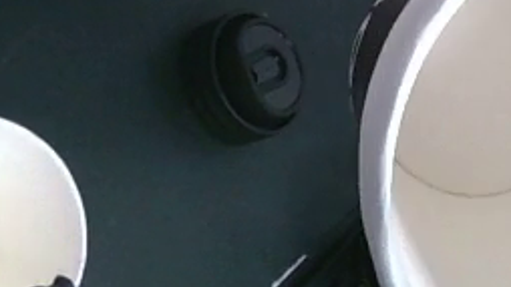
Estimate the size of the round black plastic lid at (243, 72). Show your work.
Physical size ~ 8.5 cm
Edge pixels: (229, 16), (260, 139)
Size in the image = sqrt((260 - 229)**2 + (139 - 16)**2) = 127 px
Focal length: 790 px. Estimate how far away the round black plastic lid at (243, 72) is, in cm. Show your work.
Depth = focal length * physical size / size in the image = 790 * 8.5 / 127 = 52.9 cm
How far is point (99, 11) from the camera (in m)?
0.488
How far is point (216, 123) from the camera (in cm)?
52.2
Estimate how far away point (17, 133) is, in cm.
29.7
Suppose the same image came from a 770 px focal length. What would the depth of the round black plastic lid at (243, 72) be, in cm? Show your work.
Depth = focal length * physical size / size in the image = 770 * 8.5 / 127 = 51.5 cm
